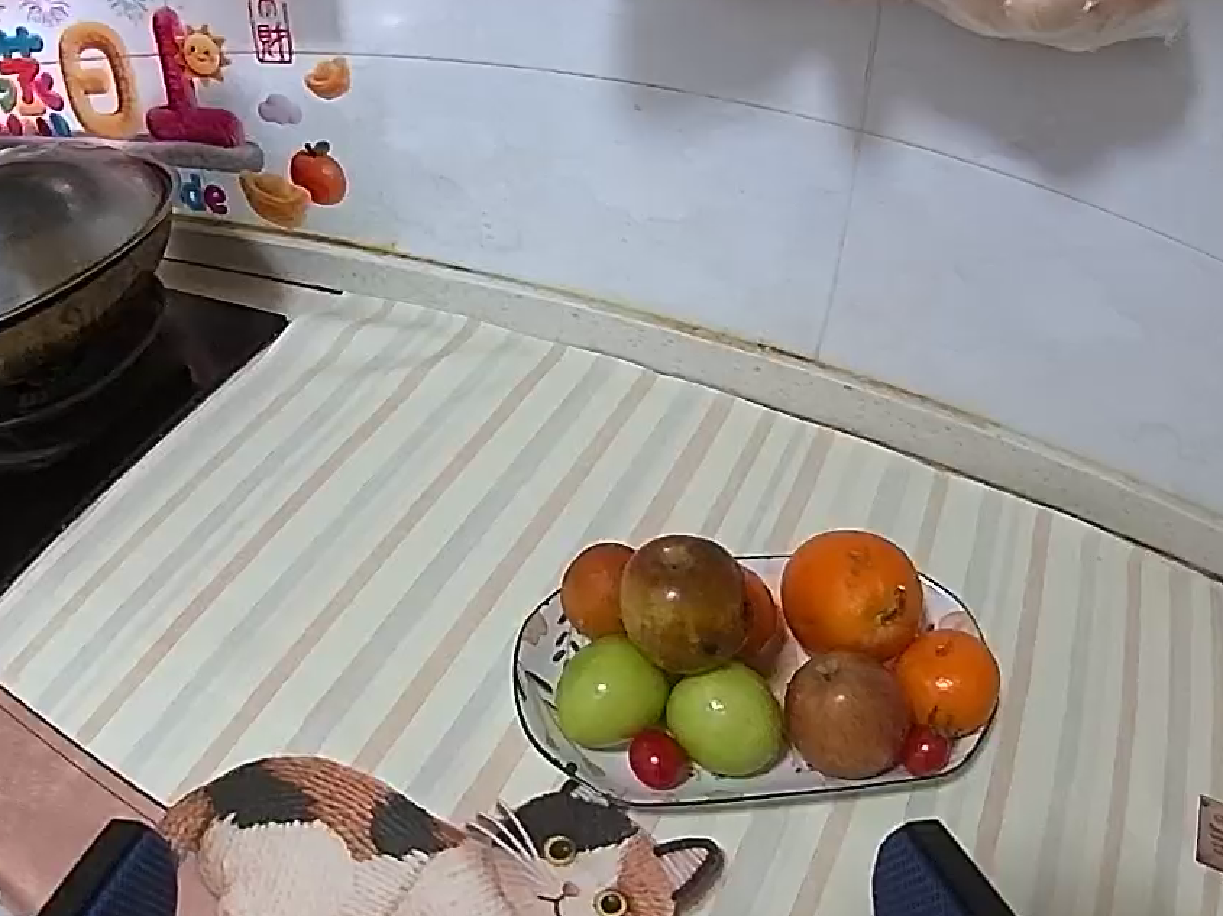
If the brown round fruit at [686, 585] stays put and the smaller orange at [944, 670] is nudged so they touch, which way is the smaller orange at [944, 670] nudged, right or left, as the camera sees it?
Left.
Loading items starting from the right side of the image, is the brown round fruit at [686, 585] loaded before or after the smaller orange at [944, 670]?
After.
